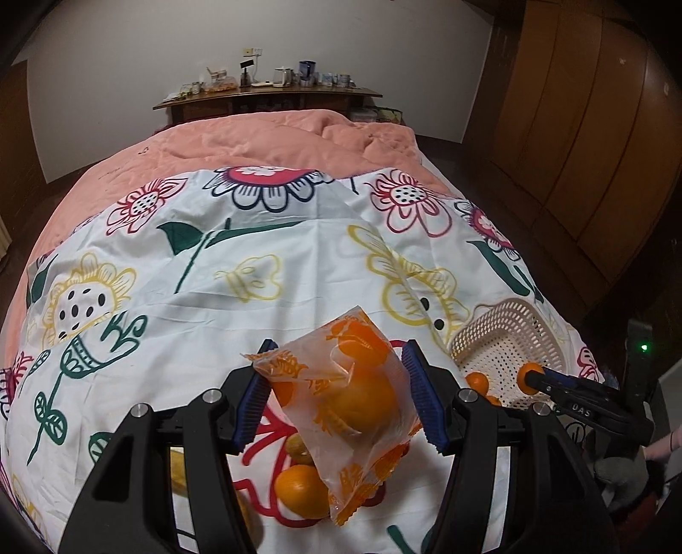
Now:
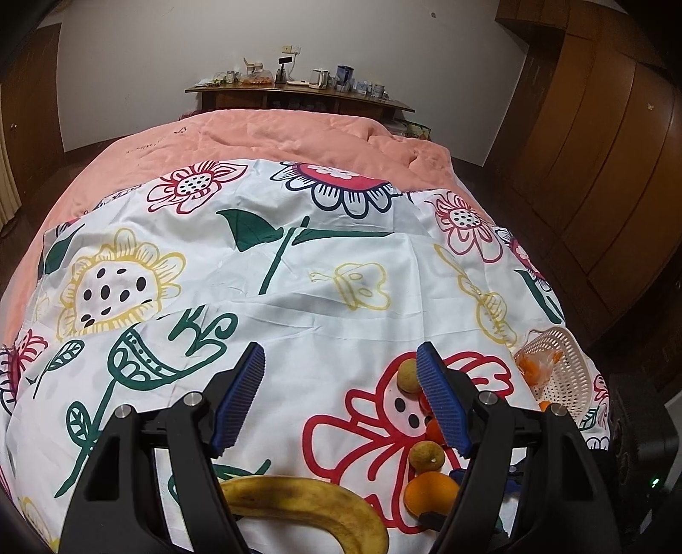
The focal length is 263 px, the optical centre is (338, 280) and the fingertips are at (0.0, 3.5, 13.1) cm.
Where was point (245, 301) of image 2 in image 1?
[155, 304]
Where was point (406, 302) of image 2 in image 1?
[299, 289]
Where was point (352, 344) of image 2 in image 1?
[239, 334]
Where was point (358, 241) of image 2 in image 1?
[266, 234]
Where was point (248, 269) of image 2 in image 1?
[171, 275]
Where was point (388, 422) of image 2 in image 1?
[269, 410]
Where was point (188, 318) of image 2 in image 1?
[114, 322]
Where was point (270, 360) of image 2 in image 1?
[168, 351]
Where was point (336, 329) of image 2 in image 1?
[227, 321]
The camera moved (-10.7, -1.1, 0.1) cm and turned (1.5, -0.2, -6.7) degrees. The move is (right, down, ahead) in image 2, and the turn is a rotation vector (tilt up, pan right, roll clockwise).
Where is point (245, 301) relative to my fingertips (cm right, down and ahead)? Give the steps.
In image 1: (155, 304)
Lens distortion: too large to triangulate
Depth ≈ 21.9 cm
Right of the camera ≈ -8.1 cm
Down from the camera ≈ 1.9 cm
Offset = (right, down, depth) - fingertips = (-8.1, 1.9, 21.9) - (0.0, 3.5, 13.1) = (-8.1, -1.6, 8.8) cm
Between the fingers? no
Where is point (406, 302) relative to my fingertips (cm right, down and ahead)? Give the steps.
In image 1: (299, 289)
Lens distortion: small
Corrected for the turn = (299, 289) rotated by (-1.5, 0.2, 6.7) degrees = (299, 291)
Shift in x = 299 - 406 = -107 px
Pixels from centre = 299 - 338 = -39 px
Depth = (focal length · move right - pixels from centre · move ahead) / shift = (263 · (-10.7) - (-39) · 0.1) / (-107) = (-2814.1 - (-3.9)) / (-107) = -2810.2 / (-107) = 26.3 cm
Right of the camera ≈ 7.0 cm
Down from the camera ≈ 2.3 cm
Offset = (right, down, depth) - fingertips = (7.0, 2.3, 26.3) - (0.0, 3.5, 13.1) = (7.0, -1.2, 13.2) cm
Between the fingers? no
